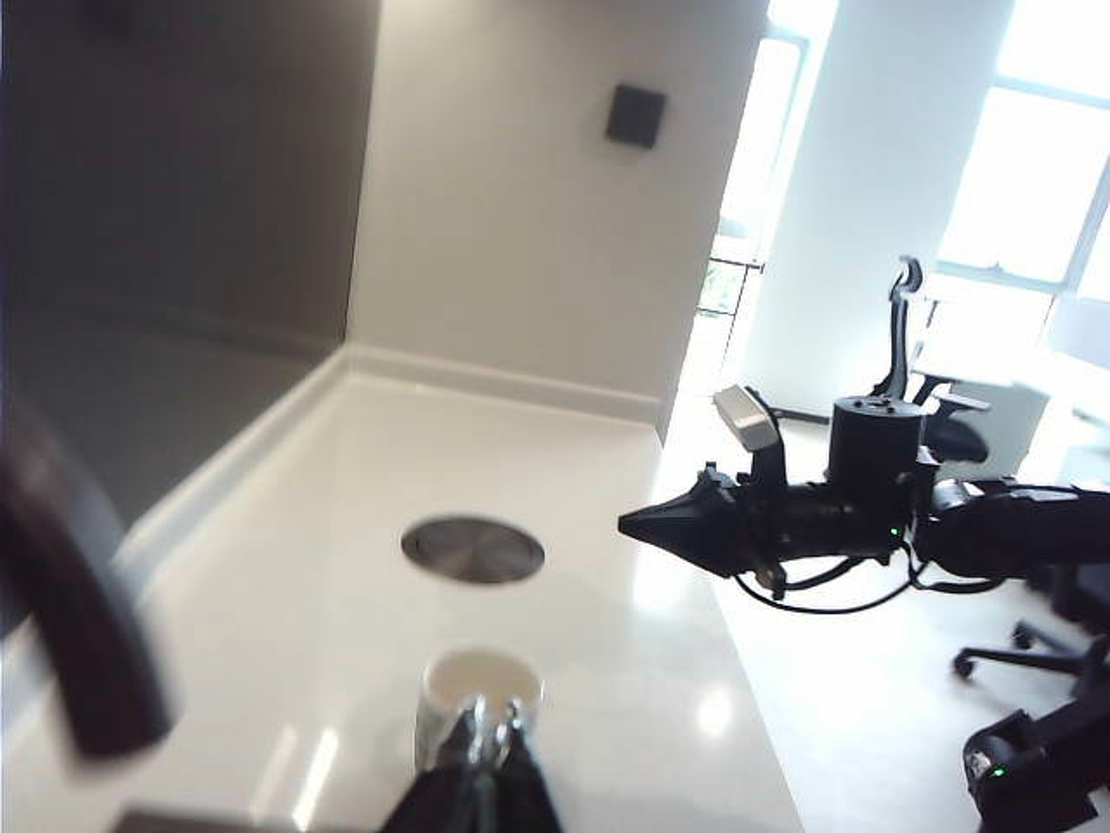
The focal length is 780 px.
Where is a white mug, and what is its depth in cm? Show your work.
Position in the image: (463, 672)
Endpoints: (417, 717), (535, 672)
Size in pixels = √((535 - 417)² + (717 - 672)²) = 126 px
Physical size ≈ 9.2 cm
Depth = focal length · physical size / size in pixels = 780 · 9.2 / 126 = 57.0 cm
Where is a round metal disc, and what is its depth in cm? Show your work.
Position in the image: (479, 550)
Endpoints: (401, 542), (542, 557)
Size in pixels = √((542 - 401)² + (557 - 542)²) = 142 px
Physical size ≈ 16.4 cm
Depth = focal length · physical size / size in pixels = 780 · 16.4 / 142 = 90.1 cm
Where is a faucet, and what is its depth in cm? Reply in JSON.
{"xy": [59, 524], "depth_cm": 16.4}
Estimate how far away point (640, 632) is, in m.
0.82
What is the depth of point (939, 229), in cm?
419.3
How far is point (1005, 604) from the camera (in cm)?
282.2
